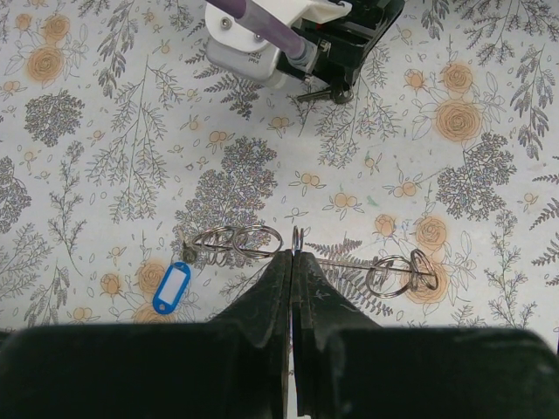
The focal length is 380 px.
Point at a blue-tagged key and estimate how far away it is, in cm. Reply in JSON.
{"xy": [176, 278], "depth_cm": 33.1}
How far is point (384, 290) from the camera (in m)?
0.319
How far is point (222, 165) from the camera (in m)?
0.348
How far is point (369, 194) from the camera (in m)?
0.333
